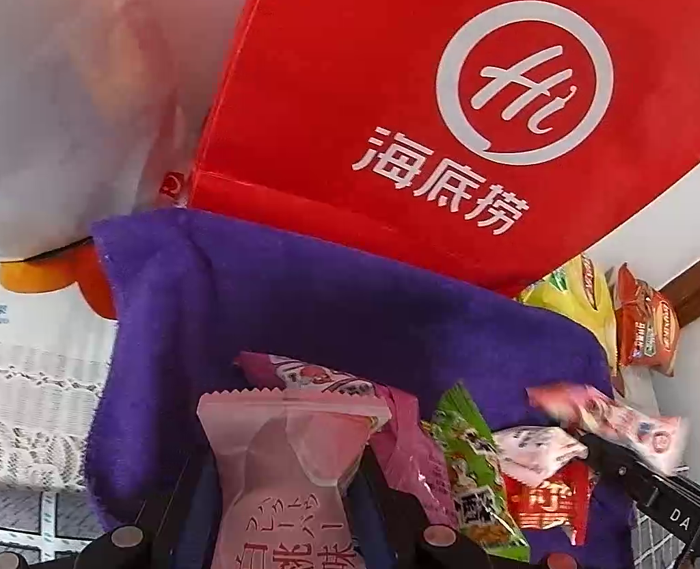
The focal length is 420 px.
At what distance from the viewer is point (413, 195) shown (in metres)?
0.204

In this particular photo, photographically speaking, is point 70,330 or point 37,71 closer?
point 37,71

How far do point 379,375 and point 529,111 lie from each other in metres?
0.152

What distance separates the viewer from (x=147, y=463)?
0.377ft

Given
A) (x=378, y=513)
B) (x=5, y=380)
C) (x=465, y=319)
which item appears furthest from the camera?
(x=465, y=319)

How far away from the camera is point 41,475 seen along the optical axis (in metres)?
0.117

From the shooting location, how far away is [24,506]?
10.2 centimetres

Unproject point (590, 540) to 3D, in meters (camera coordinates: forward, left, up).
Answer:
(0.229, -0.187, -0.173)

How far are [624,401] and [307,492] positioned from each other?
448 mm

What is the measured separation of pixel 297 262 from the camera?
20.4 cm

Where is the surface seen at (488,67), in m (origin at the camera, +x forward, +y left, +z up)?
(0.147, -0.058, 0.088)

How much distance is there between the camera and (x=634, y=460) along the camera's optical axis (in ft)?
0.626

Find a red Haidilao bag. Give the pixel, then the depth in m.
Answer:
(426, 46), 0.140 m

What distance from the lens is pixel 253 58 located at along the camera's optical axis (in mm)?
138

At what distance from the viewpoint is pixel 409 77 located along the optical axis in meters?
0.152

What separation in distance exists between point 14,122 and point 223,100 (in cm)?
8.0

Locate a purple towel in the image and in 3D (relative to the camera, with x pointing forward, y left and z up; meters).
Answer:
(221, 299), at (0.183, 0.058, -0.006)

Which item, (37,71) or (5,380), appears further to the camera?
(5,380)

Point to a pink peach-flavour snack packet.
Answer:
(289, 525)
